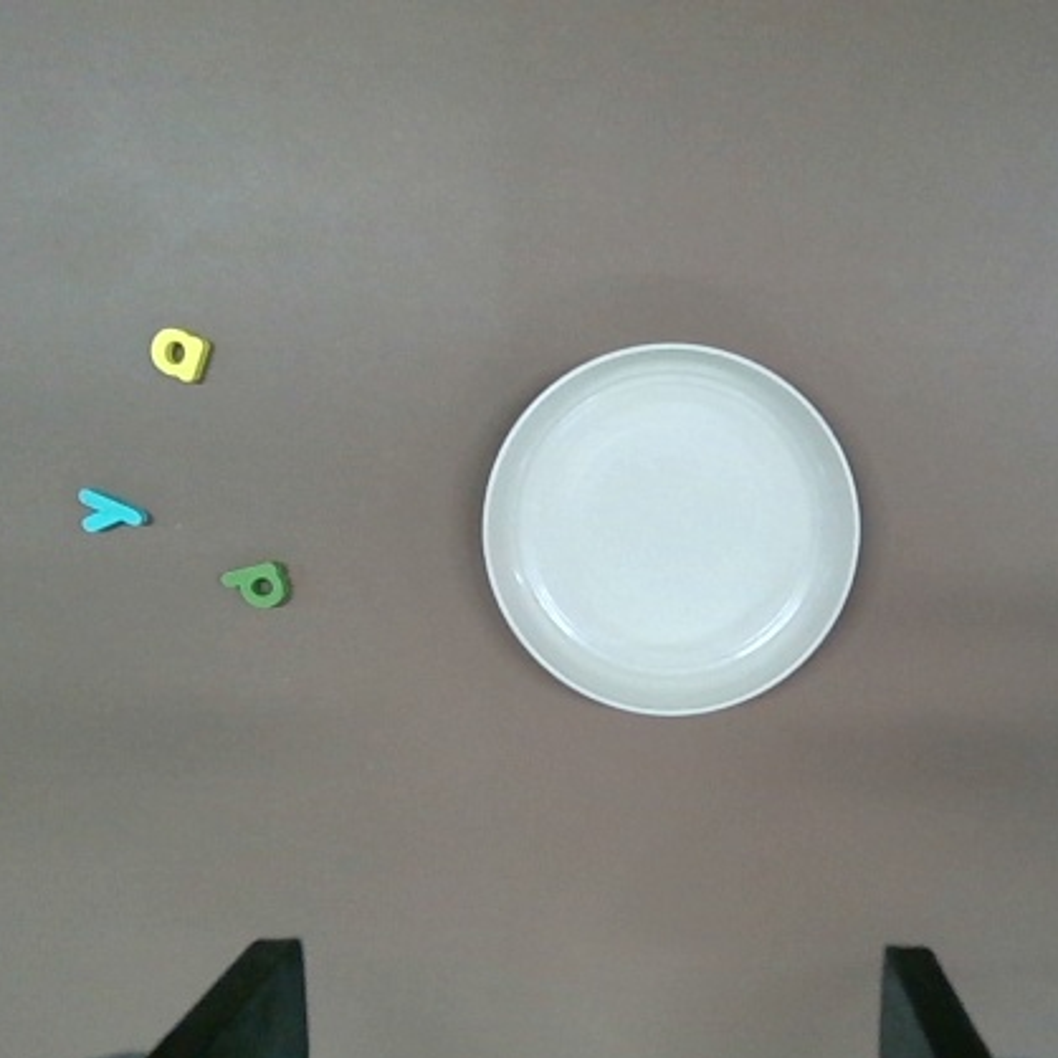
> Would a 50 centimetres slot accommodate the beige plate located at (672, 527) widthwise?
yes
